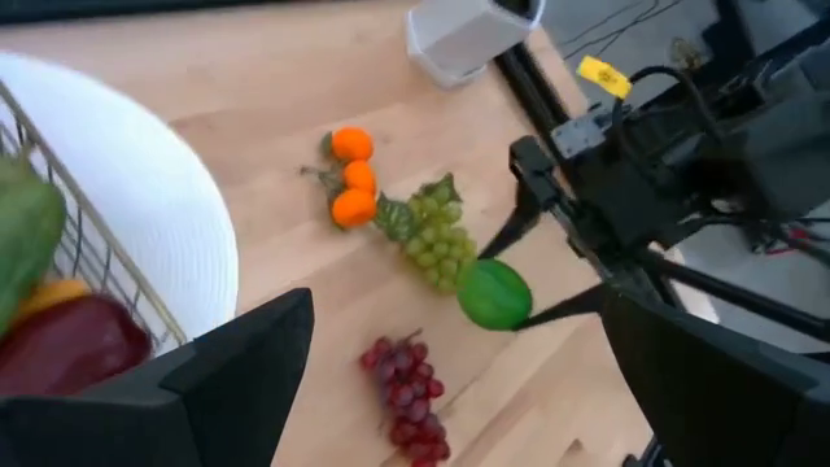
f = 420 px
Query: Is the cucumber @ (33, 205) further left than the gripper is? True or false?
Result: true
Query: Advance the TCP 5 centimetres along its approach direction: would it remain short of the cucumber @ (33, 205)? True or false?
Result: true
